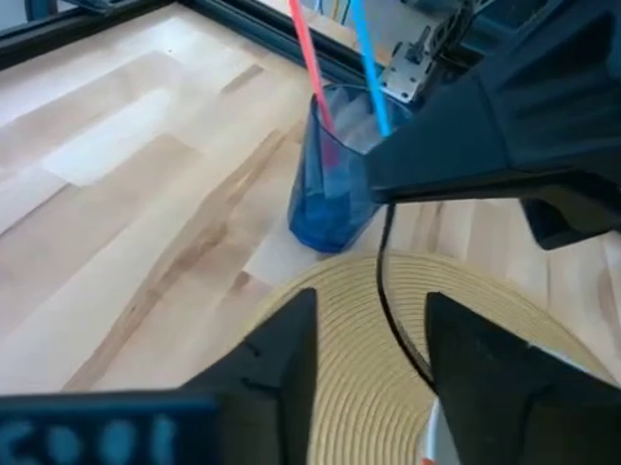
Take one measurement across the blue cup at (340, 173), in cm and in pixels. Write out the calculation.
Real size ≈ 13.4 cm
Endpoints: (324, 252), (359, 87)
Size in the image = sqrt((359 - 324)^2 + (252 - 87)^2) = 169 px
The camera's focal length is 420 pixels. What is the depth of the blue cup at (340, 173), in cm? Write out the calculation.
Depth = focal length * real size / size in the image = 420 * 13.4 / 169 = 33.3 cm
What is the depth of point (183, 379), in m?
0.25
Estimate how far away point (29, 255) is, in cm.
26.8
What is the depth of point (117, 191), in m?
0.32
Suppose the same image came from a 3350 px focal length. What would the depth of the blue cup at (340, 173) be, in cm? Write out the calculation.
Depth = focal length * real size / size in the image = 3350 * 13.4 / 169 = 265.6 cm
